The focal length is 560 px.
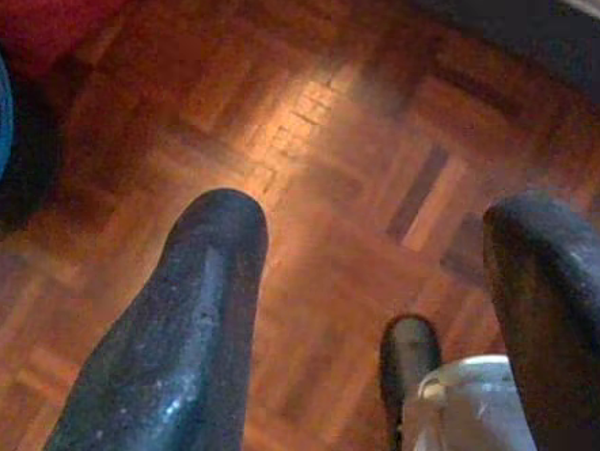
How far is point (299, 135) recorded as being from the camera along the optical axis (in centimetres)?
68.0

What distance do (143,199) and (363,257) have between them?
0.953 ft

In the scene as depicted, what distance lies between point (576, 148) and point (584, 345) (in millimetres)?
646

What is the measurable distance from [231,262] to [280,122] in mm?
623

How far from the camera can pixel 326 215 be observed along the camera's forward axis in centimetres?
67.3

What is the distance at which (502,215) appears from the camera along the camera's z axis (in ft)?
0.305

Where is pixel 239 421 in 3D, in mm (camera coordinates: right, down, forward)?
(-9, 29, 83)

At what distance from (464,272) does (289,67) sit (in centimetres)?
33.4

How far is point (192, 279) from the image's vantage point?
0.071 m

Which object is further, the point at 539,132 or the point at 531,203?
the point at 539,132

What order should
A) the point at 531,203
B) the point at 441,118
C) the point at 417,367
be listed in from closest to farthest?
the point at 531,203 → the point at 417,367 → the point at 441,118

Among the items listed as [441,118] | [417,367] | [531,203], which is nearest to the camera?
[531,203]

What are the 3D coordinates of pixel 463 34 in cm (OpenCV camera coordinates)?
(20.3, -23.5, 64.3)

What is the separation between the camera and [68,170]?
0.728 meters

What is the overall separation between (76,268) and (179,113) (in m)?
0.238

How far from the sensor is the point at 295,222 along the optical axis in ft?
2.226

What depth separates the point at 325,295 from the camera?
67.0 cm

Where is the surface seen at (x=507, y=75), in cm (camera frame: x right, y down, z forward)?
(25.5, -18.4, 63.9)

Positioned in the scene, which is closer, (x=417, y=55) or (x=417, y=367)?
(x=417, y=367)

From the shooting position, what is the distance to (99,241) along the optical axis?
717mm

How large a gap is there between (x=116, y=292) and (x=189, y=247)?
67.1cm

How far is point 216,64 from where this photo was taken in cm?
70.1

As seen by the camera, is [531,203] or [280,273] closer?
[531,203]
